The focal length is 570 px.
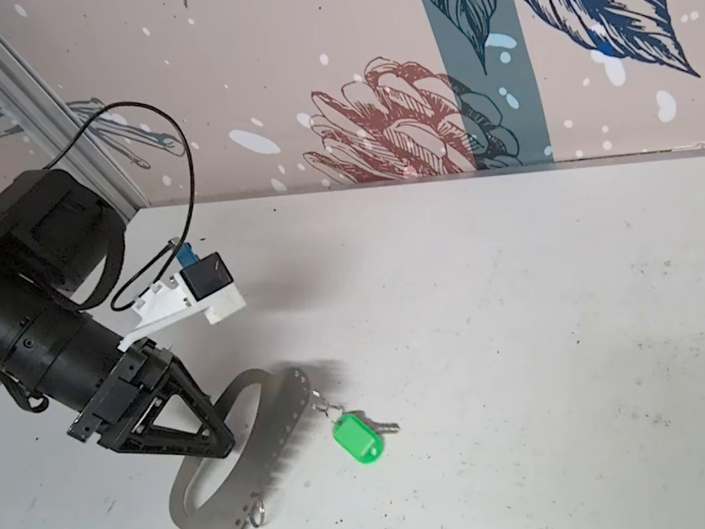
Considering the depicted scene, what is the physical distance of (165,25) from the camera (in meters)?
0.681

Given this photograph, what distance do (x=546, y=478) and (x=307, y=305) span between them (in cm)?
29.5

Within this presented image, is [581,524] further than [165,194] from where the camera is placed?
No

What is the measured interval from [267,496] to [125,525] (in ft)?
0.436

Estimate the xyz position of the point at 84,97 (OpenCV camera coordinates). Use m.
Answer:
(-0.318, -0.191, 0.818)

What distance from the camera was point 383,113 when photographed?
0.631 m

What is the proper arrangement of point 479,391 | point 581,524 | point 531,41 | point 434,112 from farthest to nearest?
1. point 434,112
2. point 531,41
3. point 479,391
4. point 581,524

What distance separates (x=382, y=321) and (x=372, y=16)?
27.0 centimetres

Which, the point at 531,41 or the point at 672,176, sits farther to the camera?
the point at 531,41

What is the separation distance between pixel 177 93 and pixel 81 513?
440 mm

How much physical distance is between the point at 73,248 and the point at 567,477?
374mm

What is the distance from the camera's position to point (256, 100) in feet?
2.288

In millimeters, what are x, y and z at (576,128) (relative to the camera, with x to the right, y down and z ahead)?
(220, -125, 530)

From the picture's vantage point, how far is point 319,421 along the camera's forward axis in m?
0.468

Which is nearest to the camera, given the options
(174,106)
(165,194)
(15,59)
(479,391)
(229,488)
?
(479,391)

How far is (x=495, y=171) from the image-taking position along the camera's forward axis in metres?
0.606

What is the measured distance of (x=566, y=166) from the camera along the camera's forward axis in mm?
533

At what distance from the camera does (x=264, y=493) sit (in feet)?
1.466

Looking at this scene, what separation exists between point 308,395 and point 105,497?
0.635 feet

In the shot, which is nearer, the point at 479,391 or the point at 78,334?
the point at 479,391

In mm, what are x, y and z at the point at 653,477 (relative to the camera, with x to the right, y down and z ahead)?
(180, 119, 304)

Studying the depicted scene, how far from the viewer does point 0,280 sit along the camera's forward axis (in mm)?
432

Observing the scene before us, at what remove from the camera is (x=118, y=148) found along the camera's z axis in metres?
0.869
